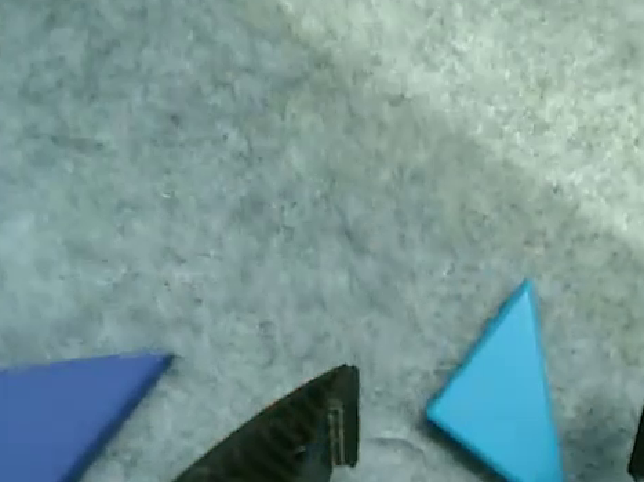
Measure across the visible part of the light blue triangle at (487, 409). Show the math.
True size: about 2.5 cm
Edge pixels: (427, 419), (551, 399)
Size in pixels = sqrt((551 - 427)^2 + (419 - 399)^2) = 126 px
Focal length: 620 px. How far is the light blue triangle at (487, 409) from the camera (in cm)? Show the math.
Depth = focal length * true size / size in pixels = 620 * 2.5 / 126 = 12.3 cm
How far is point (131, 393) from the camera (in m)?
0.123
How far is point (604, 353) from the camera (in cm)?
13.3
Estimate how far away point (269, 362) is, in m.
0.132
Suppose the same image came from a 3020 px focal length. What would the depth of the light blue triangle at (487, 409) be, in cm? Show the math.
Depth = focal length * true size / size in pixels = 3020 * 2.5 / 126 = 59.9 cm
